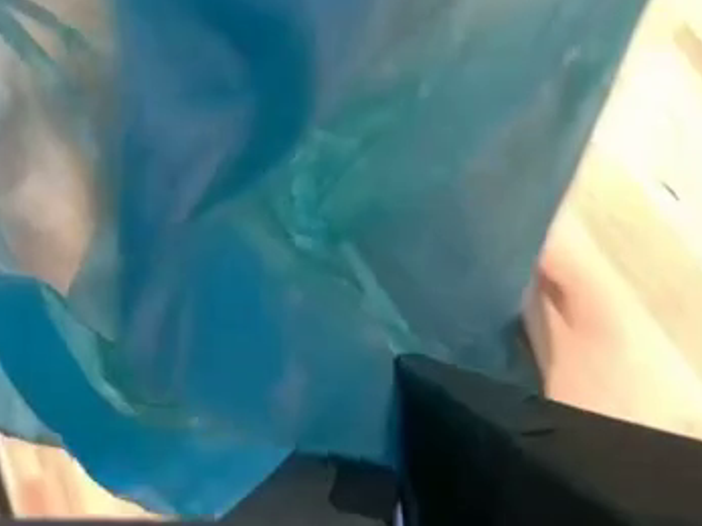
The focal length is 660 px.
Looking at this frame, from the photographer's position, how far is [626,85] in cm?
45.1

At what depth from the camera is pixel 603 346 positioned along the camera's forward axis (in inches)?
16.69

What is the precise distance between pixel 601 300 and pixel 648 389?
0.202ft

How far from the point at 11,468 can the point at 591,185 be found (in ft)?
1.843

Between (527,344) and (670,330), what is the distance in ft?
0.288

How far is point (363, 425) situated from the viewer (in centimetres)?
7.9

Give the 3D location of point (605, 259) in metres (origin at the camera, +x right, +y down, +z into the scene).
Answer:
(0.167, -0.002, 0.434)

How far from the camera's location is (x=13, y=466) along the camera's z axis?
1.961ft

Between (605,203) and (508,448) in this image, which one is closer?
(508,448)

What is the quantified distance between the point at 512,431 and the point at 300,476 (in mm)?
22

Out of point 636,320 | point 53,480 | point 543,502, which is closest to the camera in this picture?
point 543,502

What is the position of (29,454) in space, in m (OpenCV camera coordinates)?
(-0.299, 0.178, 0.593)

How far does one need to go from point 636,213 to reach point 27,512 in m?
0.567

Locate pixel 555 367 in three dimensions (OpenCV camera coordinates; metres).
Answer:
(0.134, 0.068, 0.433)

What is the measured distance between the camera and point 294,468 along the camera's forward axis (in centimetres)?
6.9

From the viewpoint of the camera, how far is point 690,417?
0.398m

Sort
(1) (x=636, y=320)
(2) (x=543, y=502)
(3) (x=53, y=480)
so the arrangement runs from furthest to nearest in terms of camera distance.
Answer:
(3) (x=53, y=480)
(1) (x=636, y=320)
(2) (x=543, y=502)

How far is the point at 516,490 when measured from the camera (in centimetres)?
6.4

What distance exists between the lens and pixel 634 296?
1.388ft

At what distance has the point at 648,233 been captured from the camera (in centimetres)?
42.7

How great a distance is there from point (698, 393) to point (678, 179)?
5.36 inches

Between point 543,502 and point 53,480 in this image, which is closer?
point 543,502
